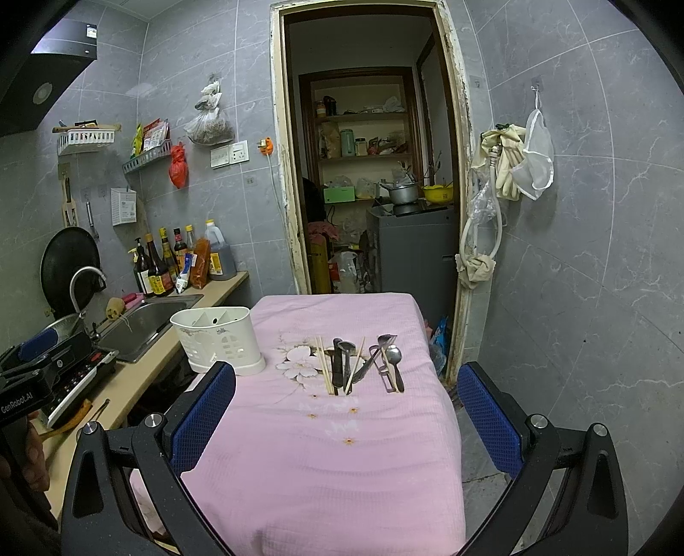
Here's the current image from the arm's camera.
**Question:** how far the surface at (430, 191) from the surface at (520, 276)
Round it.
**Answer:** 81 cm

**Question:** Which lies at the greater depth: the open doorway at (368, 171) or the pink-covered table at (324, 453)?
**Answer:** the open doorway

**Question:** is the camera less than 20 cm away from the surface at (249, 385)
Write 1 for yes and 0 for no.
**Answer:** 0

